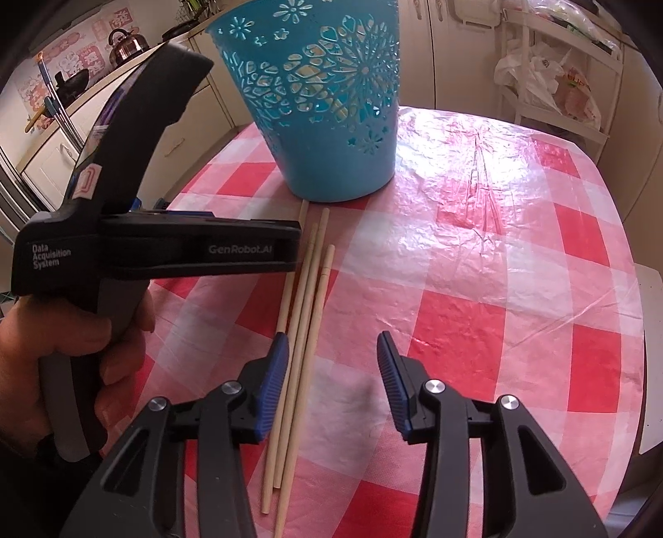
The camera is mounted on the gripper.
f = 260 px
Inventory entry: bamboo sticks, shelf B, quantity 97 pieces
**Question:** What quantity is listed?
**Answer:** 97 pieces

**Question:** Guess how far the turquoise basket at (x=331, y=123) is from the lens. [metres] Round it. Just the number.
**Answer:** 0.14

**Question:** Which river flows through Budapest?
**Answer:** The Danube flows through Budapest.

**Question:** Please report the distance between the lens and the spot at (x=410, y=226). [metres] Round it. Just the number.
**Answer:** 0.18

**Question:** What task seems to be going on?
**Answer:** Picking up thin sticks

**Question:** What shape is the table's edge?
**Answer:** The table's edge is curved and rounded.

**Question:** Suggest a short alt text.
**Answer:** A hand-held gripper reaches over thin wooden sticks beside a blue perforated container on a checked table.

